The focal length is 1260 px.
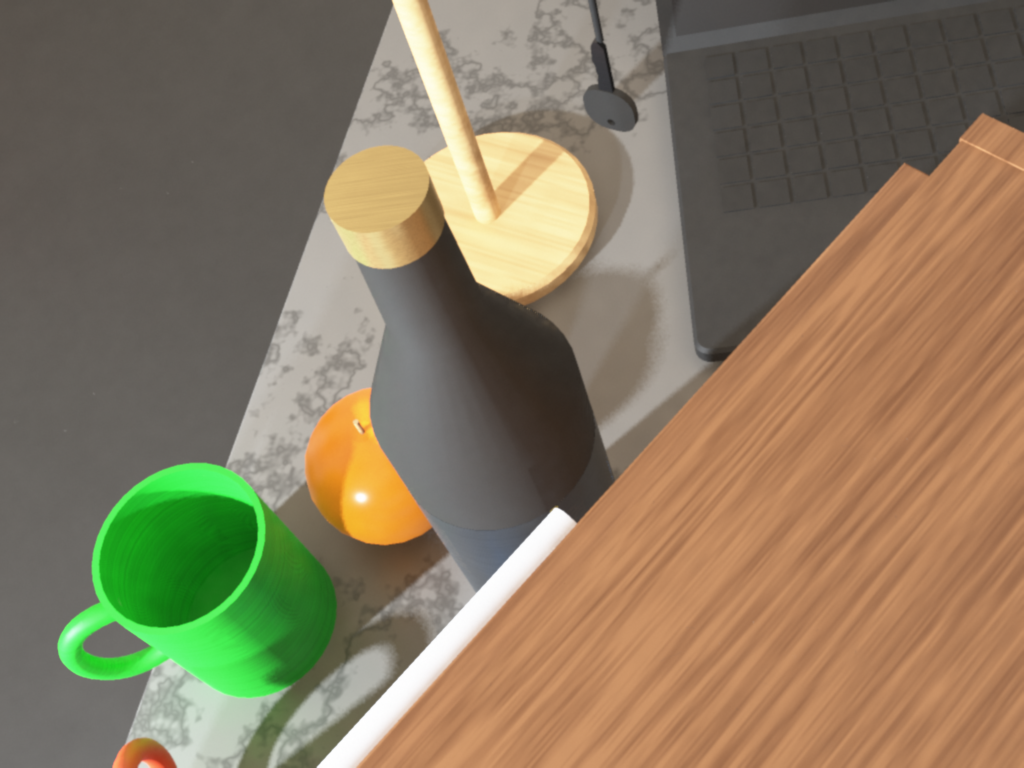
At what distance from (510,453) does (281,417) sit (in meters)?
0.289

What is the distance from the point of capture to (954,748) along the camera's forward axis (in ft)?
0.778

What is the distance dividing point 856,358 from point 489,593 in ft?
0.415

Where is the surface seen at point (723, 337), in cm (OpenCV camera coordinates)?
(10.6, -2.3, 63.4)

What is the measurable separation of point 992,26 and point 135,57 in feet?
4.786

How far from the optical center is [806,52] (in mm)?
712

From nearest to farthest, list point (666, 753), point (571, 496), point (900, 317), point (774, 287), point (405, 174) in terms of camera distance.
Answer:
1. point (666, 753)
2. point (900, 317)
3. point (405, 174)
4. point (571, 496)
5. point (774, 287)

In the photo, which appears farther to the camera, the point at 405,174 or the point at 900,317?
the point at 405,174

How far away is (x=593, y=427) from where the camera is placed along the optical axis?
464 mm

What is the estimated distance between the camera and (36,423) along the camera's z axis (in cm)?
156.9

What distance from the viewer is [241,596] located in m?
0.527

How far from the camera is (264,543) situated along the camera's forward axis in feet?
1.756

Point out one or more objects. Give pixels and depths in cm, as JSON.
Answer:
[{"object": "mug", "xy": [193, 570], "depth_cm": 62.4}]

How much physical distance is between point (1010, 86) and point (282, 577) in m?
0.456

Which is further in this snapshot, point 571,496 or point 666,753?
point 571,496

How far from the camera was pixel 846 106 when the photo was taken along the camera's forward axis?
27.08 inches

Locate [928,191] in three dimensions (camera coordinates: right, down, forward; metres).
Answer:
(0.099, -0.046, 0.299)

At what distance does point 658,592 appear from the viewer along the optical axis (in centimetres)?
26.4
